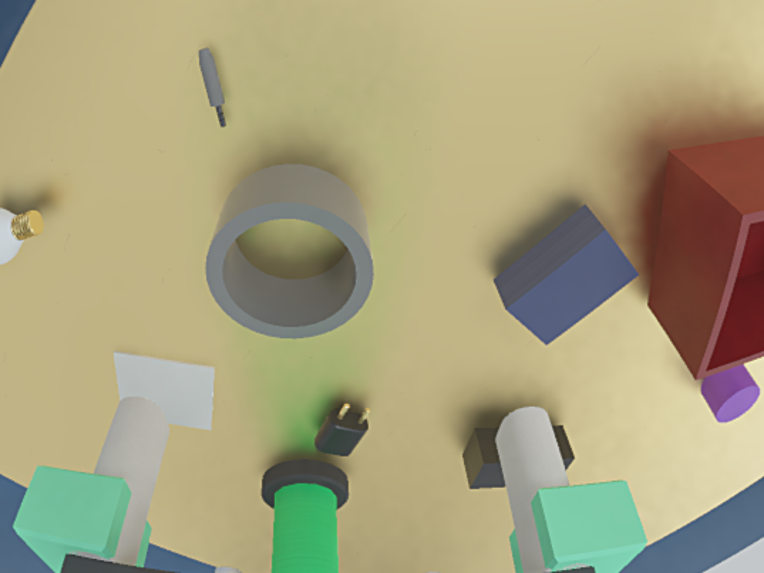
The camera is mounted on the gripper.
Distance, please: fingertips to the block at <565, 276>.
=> 24.2 centimetres
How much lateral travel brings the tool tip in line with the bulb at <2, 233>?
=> left 21.8 centimetres
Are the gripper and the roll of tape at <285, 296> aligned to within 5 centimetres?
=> no
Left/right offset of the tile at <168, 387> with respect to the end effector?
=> left 14.6 centimetres
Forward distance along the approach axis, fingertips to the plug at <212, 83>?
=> 19.1 centimetres
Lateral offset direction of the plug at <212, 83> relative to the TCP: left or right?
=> left
